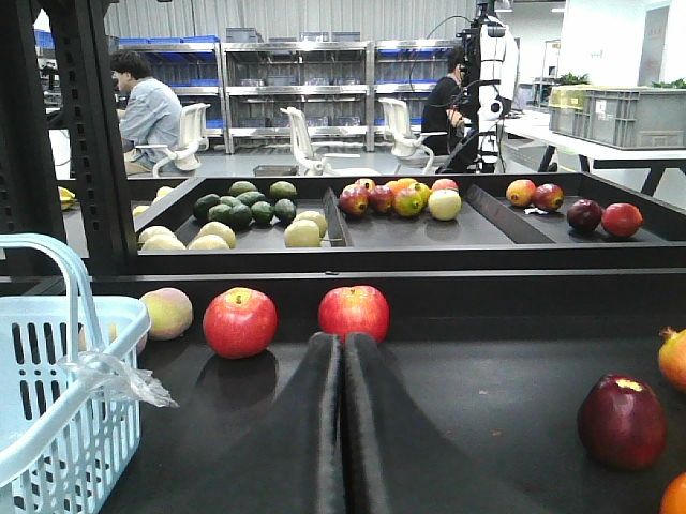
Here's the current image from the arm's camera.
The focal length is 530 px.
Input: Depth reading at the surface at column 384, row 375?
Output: 9.6 cm
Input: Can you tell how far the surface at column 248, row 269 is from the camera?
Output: 91.9 cm
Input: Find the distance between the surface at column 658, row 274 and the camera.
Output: 79.9 cm
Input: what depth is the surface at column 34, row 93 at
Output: 81.7 cm
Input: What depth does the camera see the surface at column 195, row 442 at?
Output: 55.4 cm
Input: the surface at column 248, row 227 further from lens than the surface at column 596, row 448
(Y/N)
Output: Y
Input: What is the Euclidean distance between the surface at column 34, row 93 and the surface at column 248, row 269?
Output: 42.5 cm
